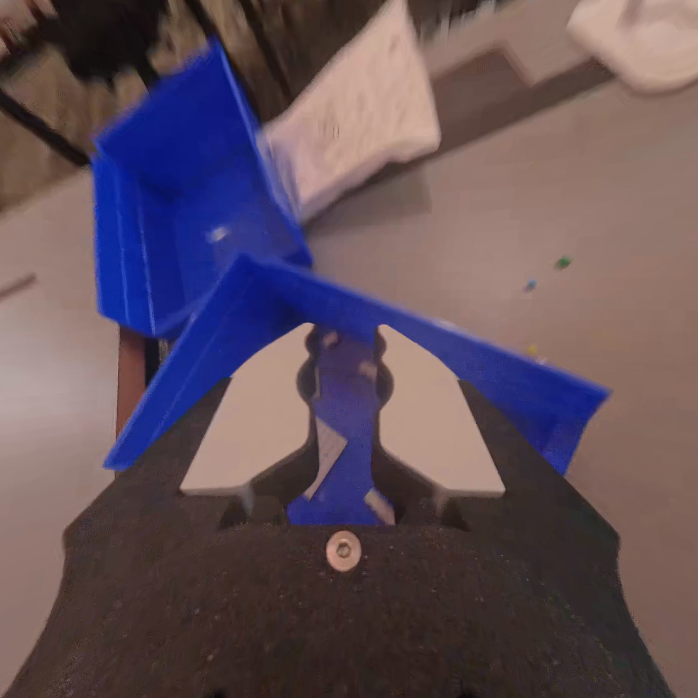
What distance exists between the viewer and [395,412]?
0.082 metres

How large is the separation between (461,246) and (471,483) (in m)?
0.294

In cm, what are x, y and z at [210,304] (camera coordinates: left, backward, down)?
(12.0, -25.3, -3.9)

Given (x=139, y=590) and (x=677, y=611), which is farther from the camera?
(x=677, y=611)

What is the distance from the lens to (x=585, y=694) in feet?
0.119

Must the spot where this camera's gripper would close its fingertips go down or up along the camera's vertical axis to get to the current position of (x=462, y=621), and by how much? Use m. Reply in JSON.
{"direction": "down", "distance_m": 0.048}

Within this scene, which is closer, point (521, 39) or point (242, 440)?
point (242, 440)

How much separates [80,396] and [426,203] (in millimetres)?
445

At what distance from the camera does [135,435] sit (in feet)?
0.797

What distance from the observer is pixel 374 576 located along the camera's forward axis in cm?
4.6

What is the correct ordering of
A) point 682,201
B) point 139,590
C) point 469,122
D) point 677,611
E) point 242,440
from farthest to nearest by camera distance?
point 469,122 → point 682,201 → point 677,611 → point 242,440 → point 139,590

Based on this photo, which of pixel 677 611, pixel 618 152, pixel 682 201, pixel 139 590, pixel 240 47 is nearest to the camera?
pixel 139 590

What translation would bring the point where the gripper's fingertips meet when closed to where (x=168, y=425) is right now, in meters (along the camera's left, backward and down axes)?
(0.162, -0.120, 0.078)

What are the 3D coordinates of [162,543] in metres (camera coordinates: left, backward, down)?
(0.034, -0.053, 0.035)

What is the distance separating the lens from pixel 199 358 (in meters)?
0.266

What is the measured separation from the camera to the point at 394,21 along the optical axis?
0.322m

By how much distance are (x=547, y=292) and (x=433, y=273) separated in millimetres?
105

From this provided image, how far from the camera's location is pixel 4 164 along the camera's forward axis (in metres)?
2.394

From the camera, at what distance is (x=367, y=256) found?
33.7cm

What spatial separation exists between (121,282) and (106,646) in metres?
0.378

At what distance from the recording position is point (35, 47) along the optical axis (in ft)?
3.538

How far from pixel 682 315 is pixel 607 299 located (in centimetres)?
5.1

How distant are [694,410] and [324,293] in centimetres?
29.4

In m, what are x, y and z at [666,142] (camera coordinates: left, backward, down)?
(-0.301, -0.278, -0.196)

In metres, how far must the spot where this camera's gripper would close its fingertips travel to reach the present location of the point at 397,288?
0.188

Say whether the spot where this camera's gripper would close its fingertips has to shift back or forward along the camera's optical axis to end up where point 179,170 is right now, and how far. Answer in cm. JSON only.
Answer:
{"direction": "forward", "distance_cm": 30.1}

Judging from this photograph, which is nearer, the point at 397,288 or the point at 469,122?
the point at 397,288
